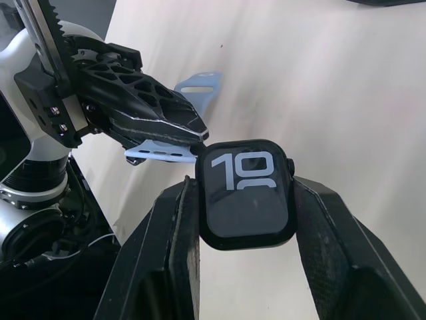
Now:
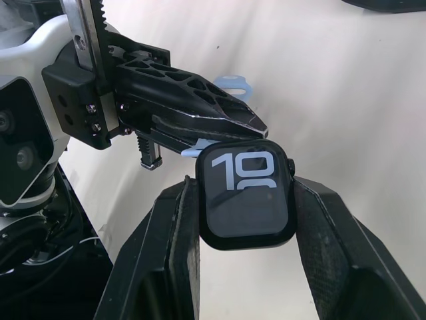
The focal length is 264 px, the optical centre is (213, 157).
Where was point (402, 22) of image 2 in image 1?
[396, 16]
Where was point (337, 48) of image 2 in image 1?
[332, 44]
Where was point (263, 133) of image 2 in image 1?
moved
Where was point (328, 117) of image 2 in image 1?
[322, 113]
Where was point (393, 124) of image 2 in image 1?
[384, 120]
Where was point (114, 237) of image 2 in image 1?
[127, 231]
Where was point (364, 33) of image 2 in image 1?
[358, 28]
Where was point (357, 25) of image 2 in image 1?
[351, 20]
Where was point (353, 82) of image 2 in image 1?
[346, 78]
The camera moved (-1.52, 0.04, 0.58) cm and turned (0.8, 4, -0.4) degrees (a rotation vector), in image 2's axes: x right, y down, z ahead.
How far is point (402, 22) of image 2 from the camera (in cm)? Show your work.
Match in image 1: (396, 16)
Lens distortion: small
Without the rotation = (396, 16) rotated by (-0.8, -4, 0.4) degrees = (370, 28)
Shift in x = 370 - 402 = -32 px
Pixels from centre = 370 - 213 = 157 px
Depth = (focal length × move right - pixels from centre × move ahead) / shift = (264 × (-1.52) - 157 × 0.58) / (-32) = (-401.28 - 91.06) / (-32) = -492.34 / (-32) = 15.4 cm
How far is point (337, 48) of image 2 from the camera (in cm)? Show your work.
Match in image 1: (332, 44)
Lens distortion: small
Without the rotation = (332, 44) rotated by (-0.8, -4, 0.4) degrees = (311, 52)
Shift in x = 311 - 337 = -26 px
Pixels from centre = 311 - 213 = 98 px
Depth = (focal length × move right - pixels from centre × move ahead) / shift = (264 × (-1.52) - 98 × 0.58) / (-26) = (-401.28 - 56.84) / (-26) = -458.12 / (-26) = 17.6 cm
